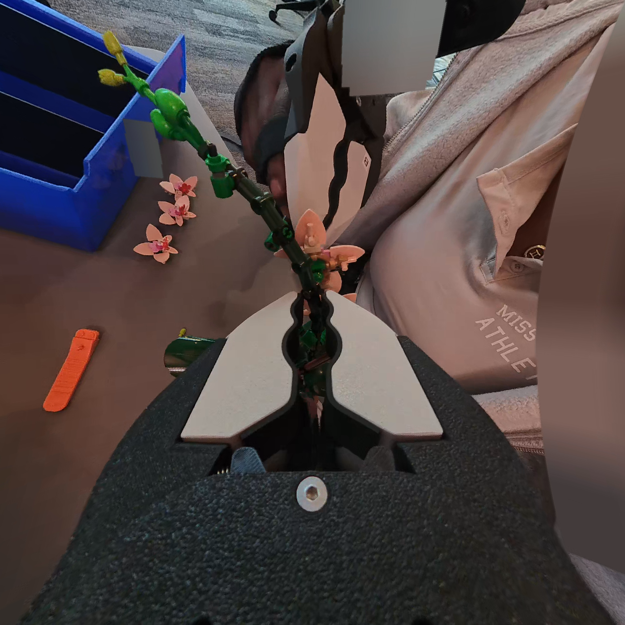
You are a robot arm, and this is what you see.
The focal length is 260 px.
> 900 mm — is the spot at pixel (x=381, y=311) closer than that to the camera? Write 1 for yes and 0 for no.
1
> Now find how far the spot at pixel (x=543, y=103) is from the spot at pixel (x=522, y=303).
about 188 mm
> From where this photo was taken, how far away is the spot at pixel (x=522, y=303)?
about 245 mm
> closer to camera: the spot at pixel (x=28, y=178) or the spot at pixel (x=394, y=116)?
the spot at pixel (x=28, y=178)
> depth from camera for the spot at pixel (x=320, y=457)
about 246 mm
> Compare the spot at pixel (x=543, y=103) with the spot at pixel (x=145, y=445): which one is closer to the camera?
the spot at pixel (x=145, y=445)
